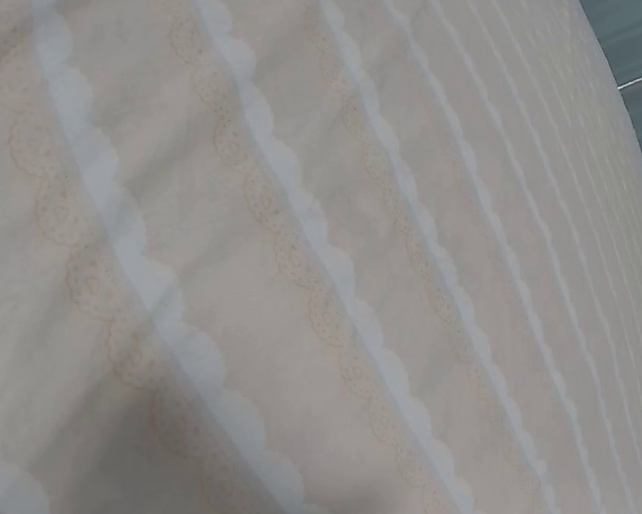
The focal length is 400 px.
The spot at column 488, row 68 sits 35.7 cm from the camera.
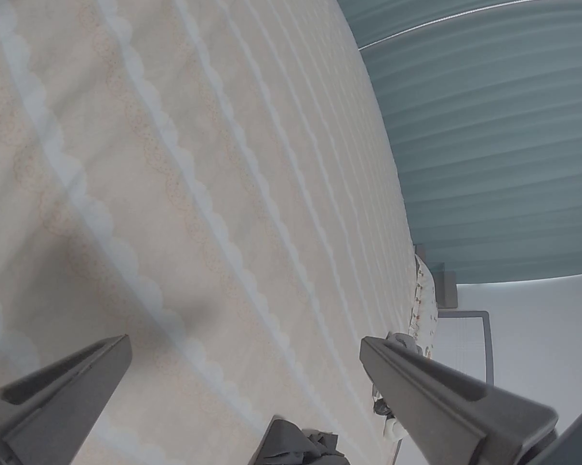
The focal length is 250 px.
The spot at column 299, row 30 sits 39.6 cm from the camera.
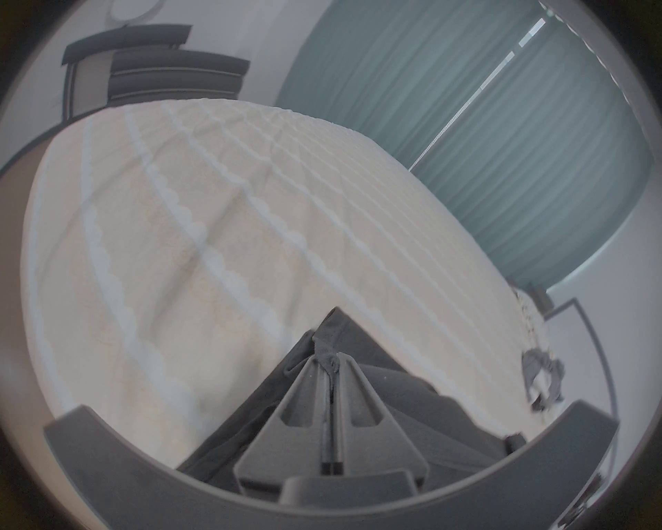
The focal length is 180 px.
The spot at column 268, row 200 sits 19.1 cm from the camera.
